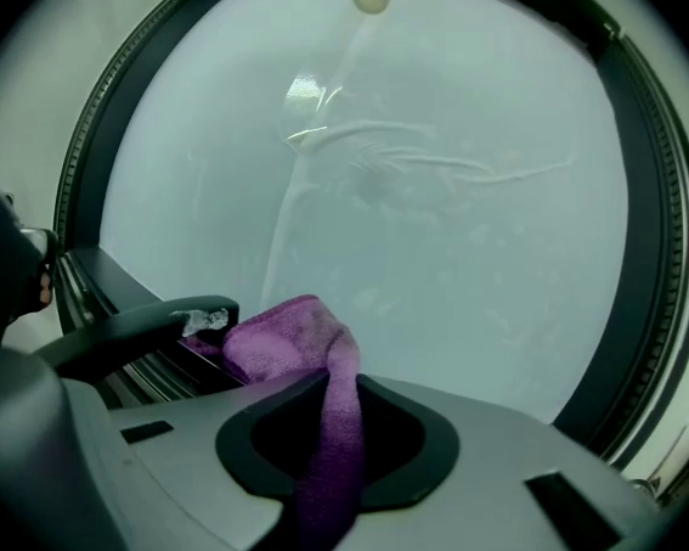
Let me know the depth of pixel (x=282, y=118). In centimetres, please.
About 12.2 centimetres
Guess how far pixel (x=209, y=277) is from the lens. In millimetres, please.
About 146 millimetres
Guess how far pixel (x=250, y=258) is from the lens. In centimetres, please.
About 13.9 centimetres
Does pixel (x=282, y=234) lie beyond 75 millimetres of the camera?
Yep
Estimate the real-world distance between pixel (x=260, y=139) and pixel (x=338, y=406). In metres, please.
About 0.202 metres
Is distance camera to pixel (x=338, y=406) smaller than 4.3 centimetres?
Nope
